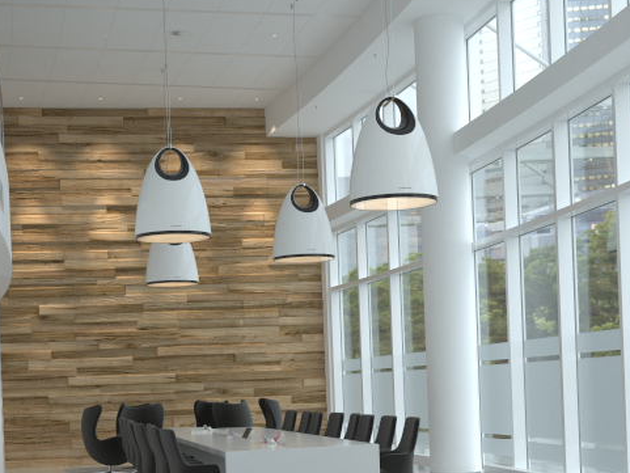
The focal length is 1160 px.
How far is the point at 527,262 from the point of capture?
14627mm

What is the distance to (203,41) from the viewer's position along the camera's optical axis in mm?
18464

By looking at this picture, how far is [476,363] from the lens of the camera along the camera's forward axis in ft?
53.3

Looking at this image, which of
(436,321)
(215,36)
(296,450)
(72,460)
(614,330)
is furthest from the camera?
(72,460)

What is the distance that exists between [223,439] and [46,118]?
1061cm

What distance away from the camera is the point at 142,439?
43.2 ft

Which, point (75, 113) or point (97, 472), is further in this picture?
point (75, 113)

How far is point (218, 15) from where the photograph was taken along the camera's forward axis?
17.3 m

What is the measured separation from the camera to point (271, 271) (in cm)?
2254

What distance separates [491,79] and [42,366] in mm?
10282

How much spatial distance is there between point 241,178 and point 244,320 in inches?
107

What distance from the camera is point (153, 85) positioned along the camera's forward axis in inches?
823

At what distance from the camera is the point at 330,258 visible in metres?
16.3

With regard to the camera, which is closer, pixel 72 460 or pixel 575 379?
pixel 575 379

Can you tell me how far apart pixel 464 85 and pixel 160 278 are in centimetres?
599

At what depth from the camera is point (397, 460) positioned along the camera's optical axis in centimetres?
1131

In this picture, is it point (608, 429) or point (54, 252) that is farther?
point (54, 252)

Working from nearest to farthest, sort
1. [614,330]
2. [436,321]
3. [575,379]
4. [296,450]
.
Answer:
[296,450] < [614,330] < [575,379] < [436,321]

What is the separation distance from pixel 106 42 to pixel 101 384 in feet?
21.8

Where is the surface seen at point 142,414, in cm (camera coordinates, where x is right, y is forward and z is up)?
(-264, 1750, -271)

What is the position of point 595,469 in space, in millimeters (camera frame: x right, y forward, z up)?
(3080, 12608, -2550)

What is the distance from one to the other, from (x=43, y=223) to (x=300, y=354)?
5438 mm

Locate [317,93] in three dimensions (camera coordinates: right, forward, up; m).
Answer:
(0.04, 19.83, 2.34)
